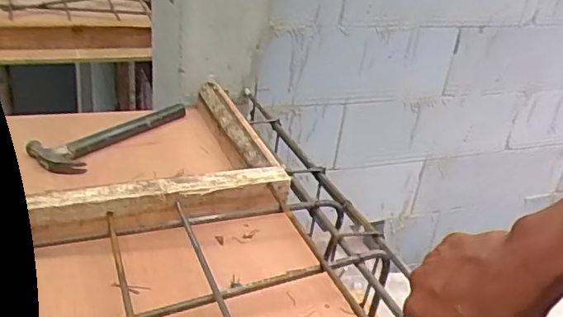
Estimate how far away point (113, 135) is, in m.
1.01
